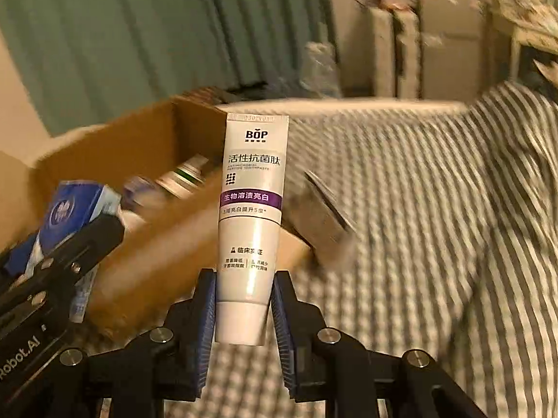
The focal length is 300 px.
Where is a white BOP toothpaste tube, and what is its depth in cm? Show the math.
Location: (252, 215)
Edges: (218, 227), (280, 231)
Apparent span = sqrt((280 - 218)**2 + (231 - 227)**2) = 62 px
Actual span ~ 2.6 cm
Depth = focal length * actual span / apparent span = 300 * 2.6 / 62 = 12.6 cm
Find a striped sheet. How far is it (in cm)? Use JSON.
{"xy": [461, 192], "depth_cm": 35.2}
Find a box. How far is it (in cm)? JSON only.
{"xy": [147, 147], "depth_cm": 46.4}
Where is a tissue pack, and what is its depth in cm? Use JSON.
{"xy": [69, 210], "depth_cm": 14.5}
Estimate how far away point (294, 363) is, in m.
0.074
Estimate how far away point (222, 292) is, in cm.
11.7
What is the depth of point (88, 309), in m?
0.232
